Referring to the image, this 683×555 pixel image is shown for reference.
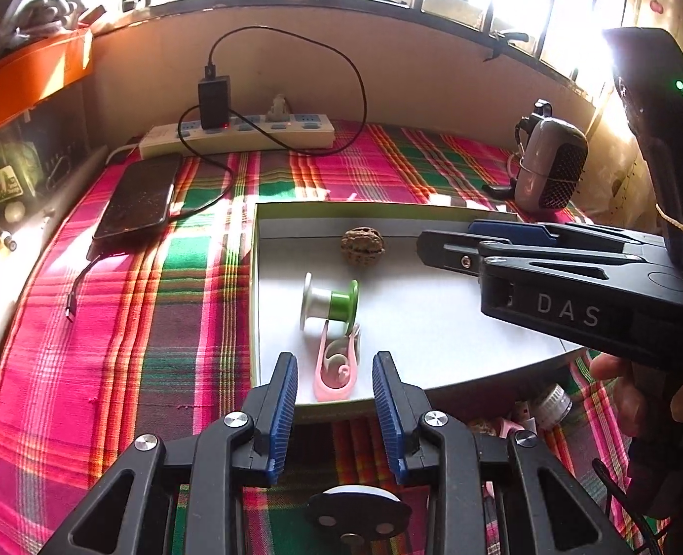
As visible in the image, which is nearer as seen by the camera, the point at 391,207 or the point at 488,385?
the point at 488,385

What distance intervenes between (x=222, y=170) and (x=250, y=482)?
322mm

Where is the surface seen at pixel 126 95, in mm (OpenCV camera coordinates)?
(-337, -291, 327)

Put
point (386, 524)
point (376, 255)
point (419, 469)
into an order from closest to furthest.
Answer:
point (419, 469)
point (386, 524)
point (376, 255)

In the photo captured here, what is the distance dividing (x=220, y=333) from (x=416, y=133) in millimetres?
454

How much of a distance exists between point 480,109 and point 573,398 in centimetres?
51.7

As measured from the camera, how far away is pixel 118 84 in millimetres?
307

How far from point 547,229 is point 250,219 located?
0.738 feet

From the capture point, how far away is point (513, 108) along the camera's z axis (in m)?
0.470

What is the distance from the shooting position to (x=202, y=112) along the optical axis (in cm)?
31.3

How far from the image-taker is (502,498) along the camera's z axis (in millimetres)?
56

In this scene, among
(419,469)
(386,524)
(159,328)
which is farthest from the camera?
(159,328)

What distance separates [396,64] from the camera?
1.314 ft

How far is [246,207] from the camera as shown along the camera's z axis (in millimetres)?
262

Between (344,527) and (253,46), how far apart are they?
1.735 feet

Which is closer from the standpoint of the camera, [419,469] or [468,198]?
[419,469]

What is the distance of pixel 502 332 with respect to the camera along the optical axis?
0.205 m

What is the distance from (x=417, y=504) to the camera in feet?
0.404

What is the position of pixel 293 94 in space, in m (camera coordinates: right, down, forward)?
(-0.074, -0.288, 0.412)

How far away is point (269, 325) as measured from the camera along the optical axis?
0.603ft

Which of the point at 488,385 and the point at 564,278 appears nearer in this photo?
the point at 564,278

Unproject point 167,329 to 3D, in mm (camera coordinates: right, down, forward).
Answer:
(-113, 33, 173)

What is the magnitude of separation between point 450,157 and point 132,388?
18.81 inches
